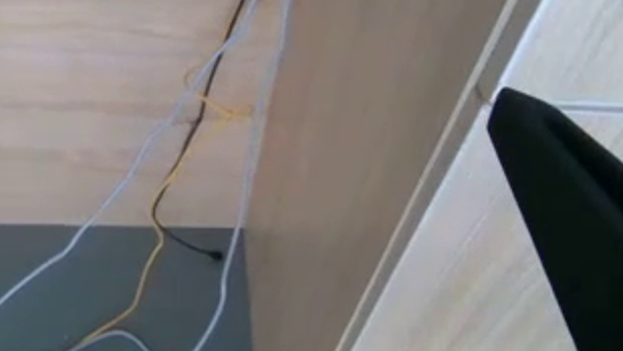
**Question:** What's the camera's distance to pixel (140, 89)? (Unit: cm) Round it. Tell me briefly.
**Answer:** Looking through the camera, pixel (140, 89) is about 100 centimeters away.

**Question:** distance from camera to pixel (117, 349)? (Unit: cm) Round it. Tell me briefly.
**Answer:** The z-distance from the camera to pixel (117, 349) is 111 centimeters.

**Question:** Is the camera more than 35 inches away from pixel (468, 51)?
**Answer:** Nope.

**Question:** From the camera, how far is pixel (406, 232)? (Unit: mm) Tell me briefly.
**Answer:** Pixel (406, 232) sits 508 millimeters from the camera.

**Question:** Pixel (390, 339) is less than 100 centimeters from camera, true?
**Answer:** Yep.

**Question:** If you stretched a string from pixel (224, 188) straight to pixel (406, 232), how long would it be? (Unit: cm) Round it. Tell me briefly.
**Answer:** Going straight from pixel (224, 188) to pixel (406, 232) covers 71 centimeters.

